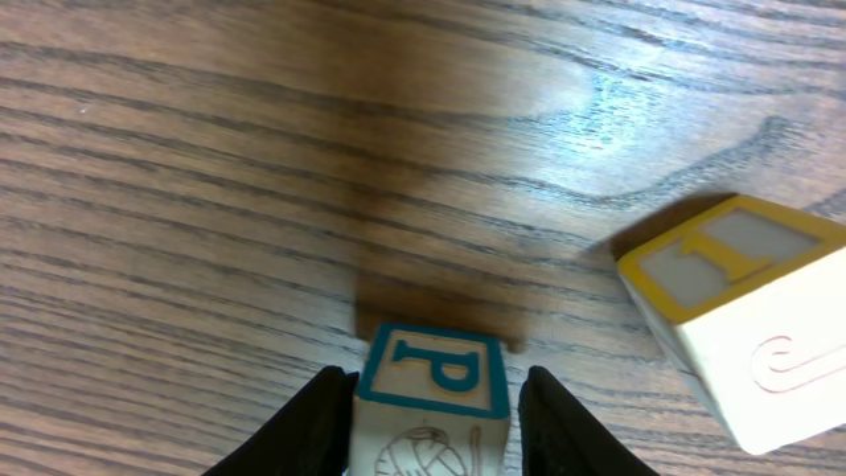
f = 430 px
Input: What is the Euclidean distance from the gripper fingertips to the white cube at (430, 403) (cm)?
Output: 1.6
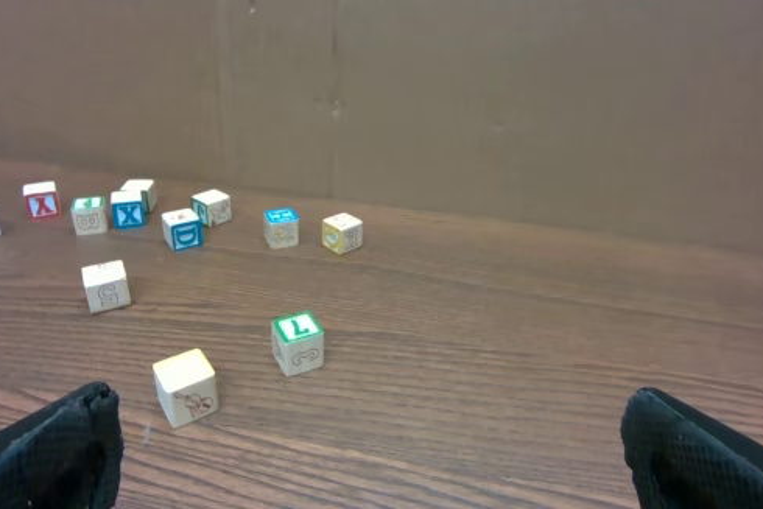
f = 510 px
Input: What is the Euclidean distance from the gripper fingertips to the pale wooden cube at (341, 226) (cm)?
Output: 41.8
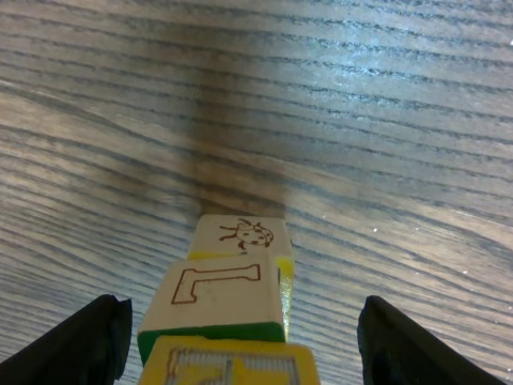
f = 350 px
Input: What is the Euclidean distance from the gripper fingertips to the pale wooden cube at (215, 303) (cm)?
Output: 2.4
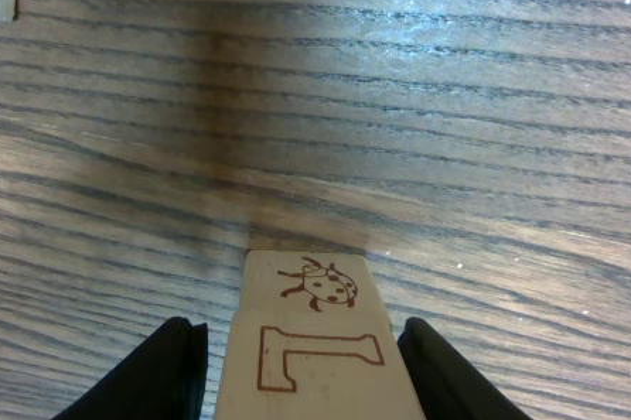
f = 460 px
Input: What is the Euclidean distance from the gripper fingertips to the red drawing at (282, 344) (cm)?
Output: 2.2
